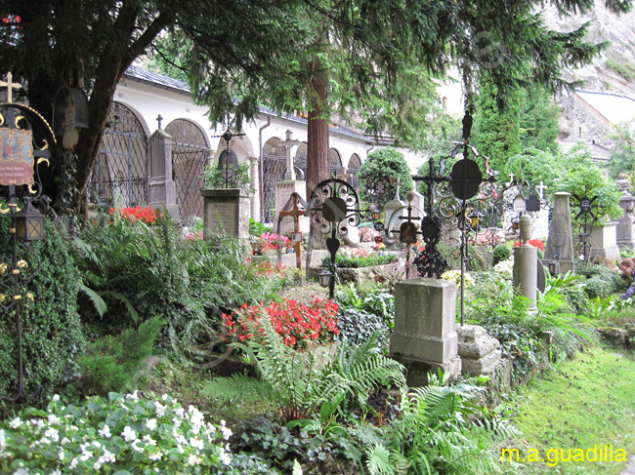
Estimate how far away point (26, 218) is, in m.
3.102
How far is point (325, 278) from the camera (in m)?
6.359
